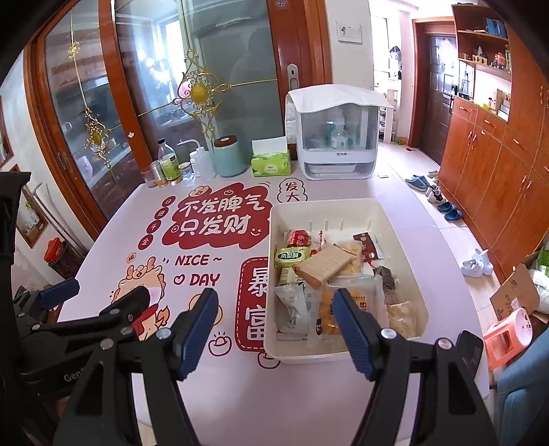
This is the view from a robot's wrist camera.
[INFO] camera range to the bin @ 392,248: 14.2 inches
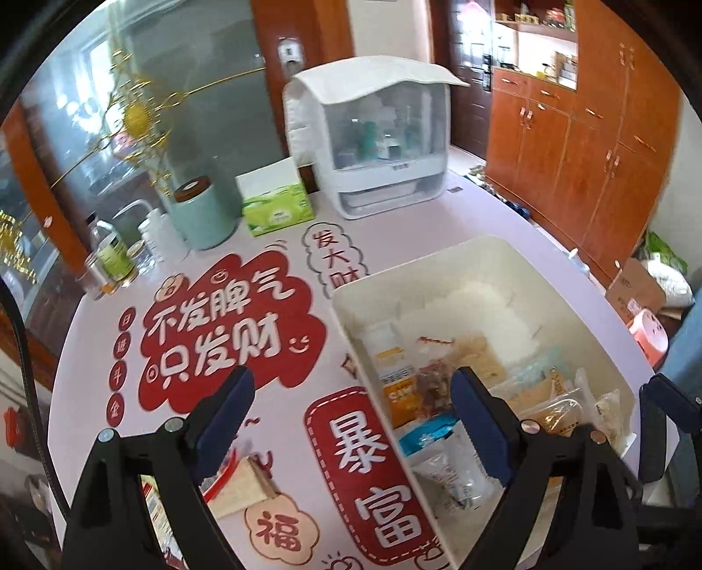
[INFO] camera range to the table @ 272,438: 10.4 inches
